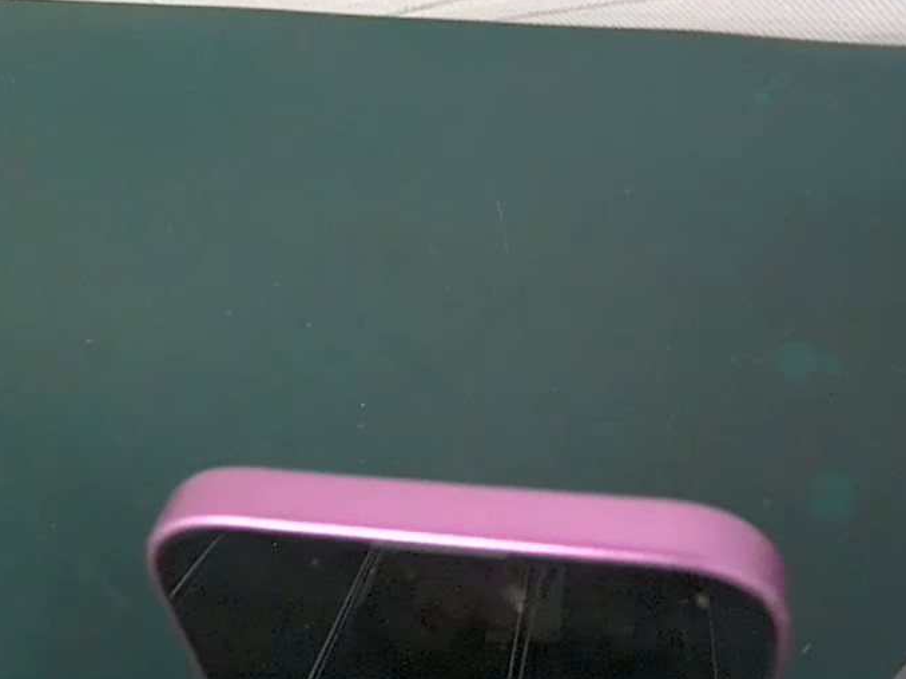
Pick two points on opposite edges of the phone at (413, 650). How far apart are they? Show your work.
Physical span ≈ 2.1 cm
Edge pixels: (335, 637), (514, 668)
Apparent span = sqrt((514 - 335)^2 + (668 - 637)^2) = 182 px
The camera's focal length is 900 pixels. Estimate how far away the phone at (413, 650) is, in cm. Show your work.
Distance from the camera = focal length * physical span / apparent span = 900 * 2.1 / 182 = 10.4 cm
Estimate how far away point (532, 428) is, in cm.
29.3
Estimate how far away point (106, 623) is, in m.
0.28
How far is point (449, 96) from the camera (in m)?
0.36
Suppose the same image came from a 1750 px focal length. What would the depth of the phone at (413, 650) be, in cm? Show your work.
Distance from the camera = focal length * physical span / apparent span = 1750 * 2.1 / 182 = 20.2 cm
